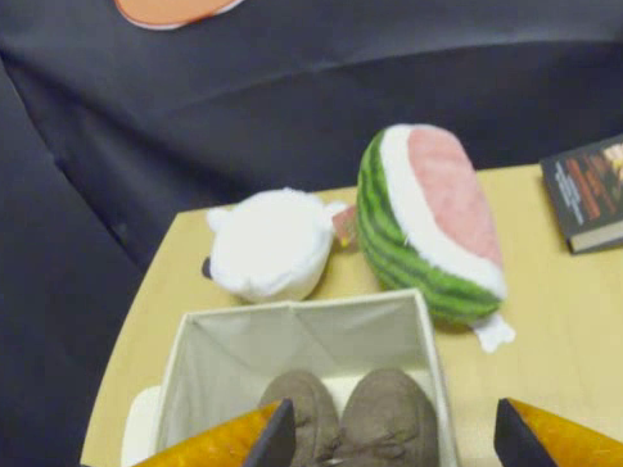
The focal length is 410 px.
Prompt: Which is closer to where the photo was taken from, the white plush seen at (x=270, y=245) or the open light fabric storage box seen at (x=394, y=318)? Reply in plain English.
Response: The open light fabric storage box, by the look of it.

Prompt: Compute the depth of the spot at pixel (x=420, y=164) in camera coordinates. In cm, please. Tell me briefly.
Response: Estimated at 42.8 centimetres.

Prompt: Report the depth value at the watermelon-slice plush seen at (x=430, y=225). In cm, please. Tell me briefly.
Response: Somewhere near 37.6 centimetres.

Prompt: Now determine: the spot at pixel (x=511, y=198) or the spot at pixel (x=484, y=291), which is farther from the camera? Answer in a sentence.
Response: The spot at pixel (x=511, y=198), it's more distant.

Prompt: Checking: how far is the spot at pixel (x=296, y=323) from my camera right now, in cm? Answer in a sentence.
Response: It's about 31.7 centimetres away.

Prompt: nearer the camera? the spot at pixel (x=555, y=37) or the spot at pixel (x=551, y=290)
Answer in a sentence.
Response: The spot at pixel (x=551, y=290) is closer to the camera.

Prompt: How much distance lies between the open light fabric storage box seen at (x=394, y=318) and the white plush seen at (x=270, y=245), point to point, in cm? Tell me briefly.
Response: roughly 19.9 centimetres

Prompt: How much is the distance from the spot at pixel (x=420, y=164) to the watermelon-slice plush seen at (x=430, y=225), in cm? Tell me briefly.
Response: Looks like 9.2 centimetres.

